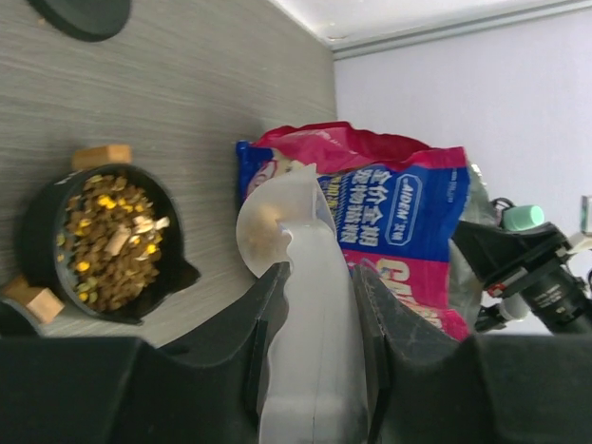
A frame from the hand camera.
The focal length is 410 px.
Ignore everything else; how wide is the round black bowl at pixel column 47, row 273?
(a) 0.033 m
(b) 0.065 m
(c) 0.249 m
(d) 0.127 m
(d)
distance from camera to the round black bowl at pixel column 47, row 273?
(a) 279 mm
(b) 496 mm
(a)
